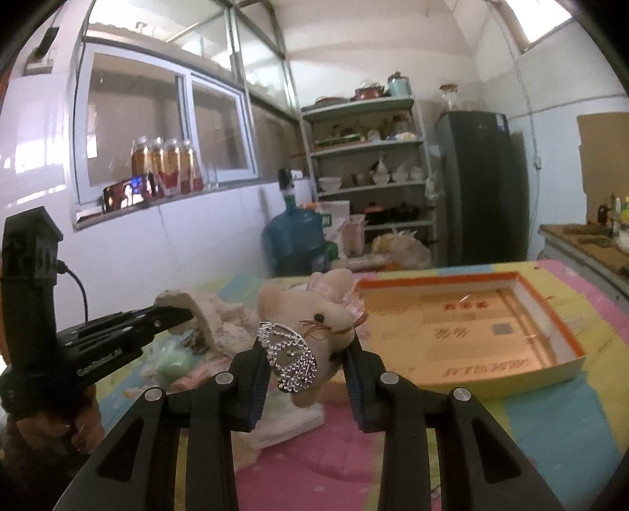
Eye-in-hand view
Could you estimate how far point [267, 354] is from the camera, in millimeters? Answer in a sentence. The estimated depth of point [267, 354] from the camera is 96 mm.
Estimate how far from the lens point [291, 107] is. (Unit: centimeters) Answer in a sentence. From the viewpoint of this photo, point [291, 107] is 198.2 cm away.
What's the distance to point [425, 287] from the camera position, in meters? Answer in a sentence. The depth of point [425, 287] is 0.369 m.
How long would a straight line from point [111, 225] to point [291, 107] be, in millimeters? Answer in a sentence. The segment joining point [111, 225] and point [291, 107] has a length of 2175 mm.
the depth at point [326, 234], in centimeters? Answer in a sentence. Seen from the camera, point [326, 234] lies at a depth of 142.8 cm.
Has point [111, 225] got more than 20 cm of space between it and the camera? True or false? true
